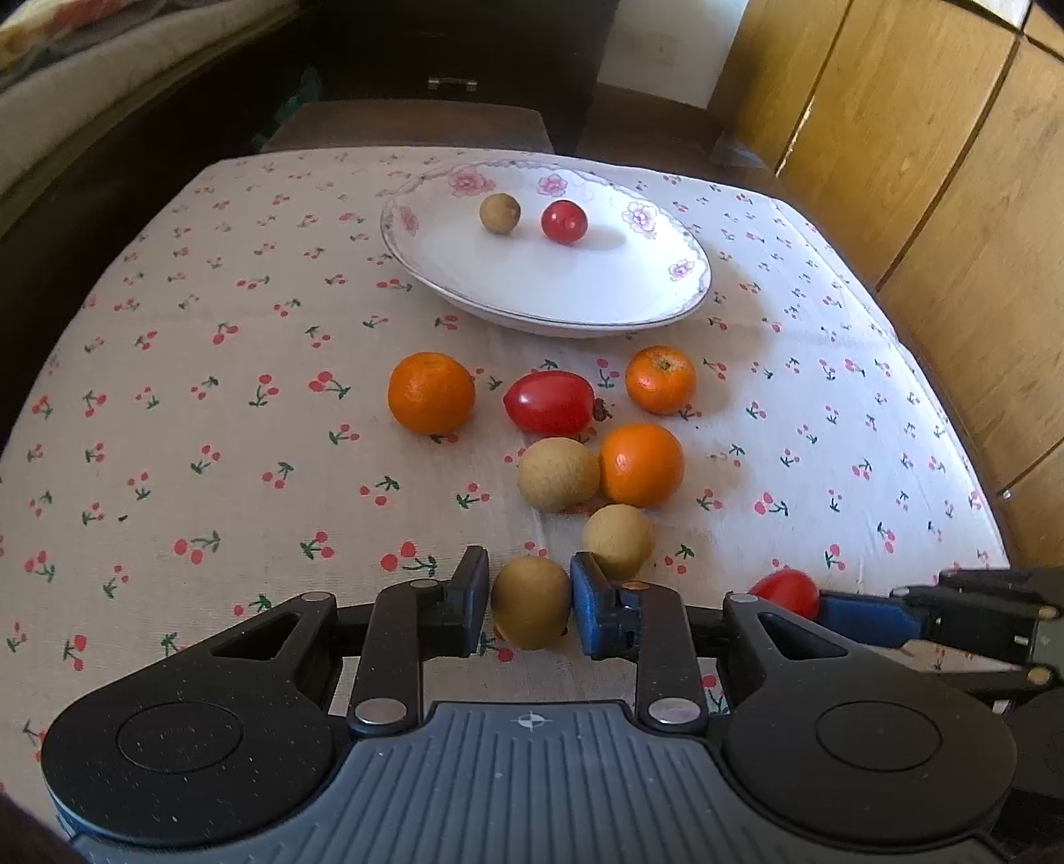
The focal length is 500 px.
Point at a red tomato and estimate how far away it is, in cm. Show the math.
Position in the image: (544, 403)
Endpoints: (503, 403), (593, 403)
Size in the image = 593 - 503 = 90 px
True size ≈ 3.6 cm
Depth = focal length · true size / size in the image = 500 · 3.6 / 90 = 20.0 cm
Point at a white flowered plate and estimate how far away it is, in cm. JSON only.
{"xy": [637, 271], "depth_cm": 29.0}
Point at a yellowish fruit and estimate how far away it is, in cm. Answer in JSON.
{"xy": [530, 592], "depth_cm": 13.9}
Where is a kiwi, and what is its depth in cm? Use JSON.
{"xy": [500, 211], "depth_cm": 27.7}
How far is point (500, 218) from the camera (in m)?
0.28
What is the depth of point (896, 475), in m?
0.24
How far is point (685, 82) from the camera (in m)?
1.10
